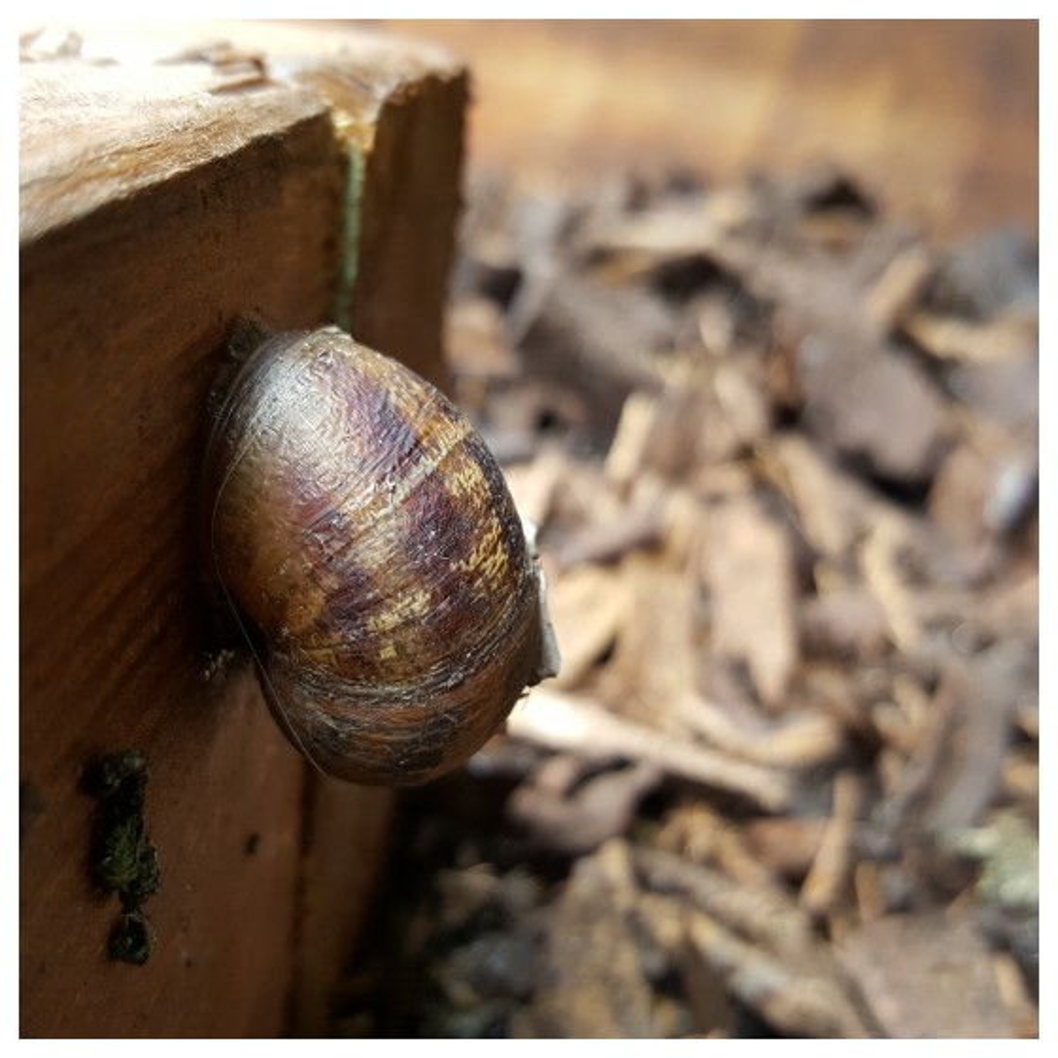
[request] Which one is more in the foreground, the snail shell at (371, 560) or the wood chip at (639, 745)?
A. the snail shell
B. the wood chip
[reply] A.
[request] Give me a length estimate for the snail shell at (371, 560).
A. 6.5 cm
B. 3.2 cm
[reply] B.
